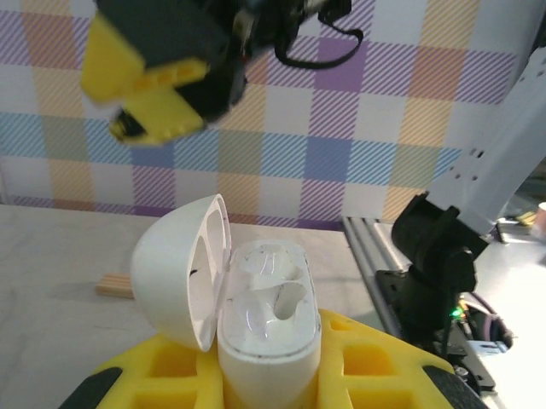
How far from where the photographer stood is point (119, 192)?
704 millimetres

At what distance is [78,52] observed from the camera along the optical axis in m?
0.604

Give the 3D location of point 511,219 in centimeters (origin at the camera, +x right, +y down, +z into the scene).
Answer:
(52.0, 3.0, 70.8)

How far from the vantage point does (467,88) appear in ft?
2.011

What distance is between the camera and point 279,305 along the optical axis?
0.071 metres

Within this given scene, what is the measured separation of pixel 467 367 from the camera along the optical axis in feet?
1.106

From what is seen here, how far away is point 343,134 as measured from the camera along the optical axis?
2.127 ft

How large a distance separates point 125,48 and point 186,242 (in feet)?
0.438

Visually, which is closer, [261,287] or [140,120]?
[261,287]

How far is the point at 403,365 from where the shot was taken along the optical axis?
0.203 feet

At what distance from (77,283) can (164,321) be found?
0.441 metres

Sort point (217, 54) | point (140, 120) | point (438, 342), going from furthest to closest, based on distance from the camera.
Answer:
point (438, 342), point (140, 120), point (217, 54)

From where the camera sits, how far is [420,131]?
0.643 m

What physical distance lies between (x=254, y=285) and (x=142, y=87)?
5.66 inches

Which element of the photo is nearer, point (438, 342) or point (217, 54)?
point (217, 54)

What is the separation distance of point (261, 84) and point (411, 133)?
0.303 metres

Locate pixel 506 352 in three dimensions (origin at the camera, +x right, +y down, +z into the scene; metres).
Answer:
(0.273, 0.169, 0.381)
